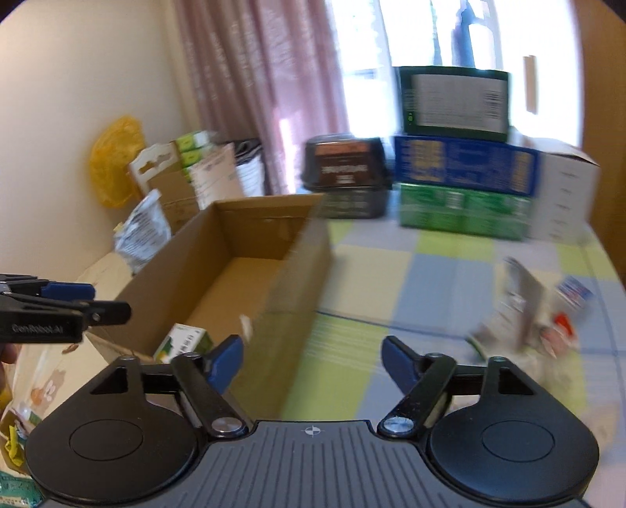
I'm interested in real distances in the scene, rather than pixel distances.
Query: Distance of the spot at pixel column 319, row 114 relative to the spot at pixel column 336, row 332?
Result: about 141 cm
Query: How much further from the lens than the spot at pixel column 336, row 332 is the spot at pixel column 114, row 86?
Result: about 77 cm
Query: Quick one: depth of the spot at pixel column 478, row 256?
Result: about 45 cm
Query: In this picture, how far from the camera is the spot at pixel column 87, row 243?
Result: about 126 cm
